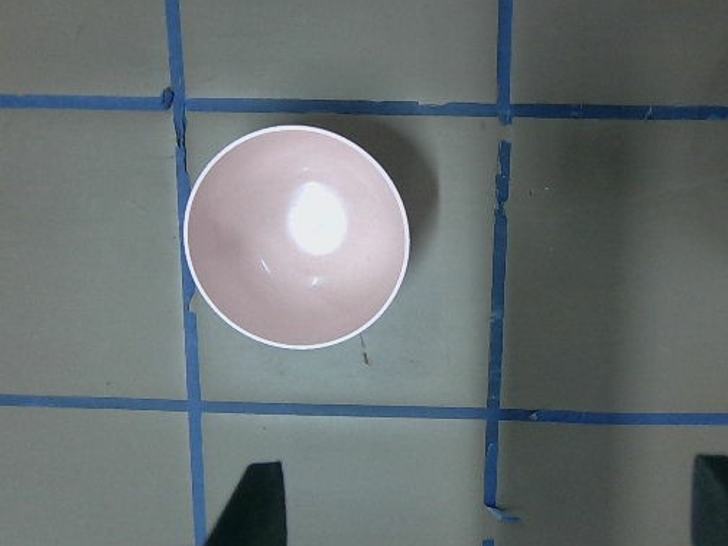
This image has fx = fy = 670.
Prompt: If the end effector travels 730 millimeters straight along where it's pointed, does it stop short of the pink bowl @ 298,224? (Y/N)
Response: N

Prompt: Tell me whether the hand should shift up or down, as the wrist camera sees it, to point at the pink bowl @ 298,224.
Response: up

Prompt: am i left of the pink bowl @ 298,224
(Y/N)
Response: N

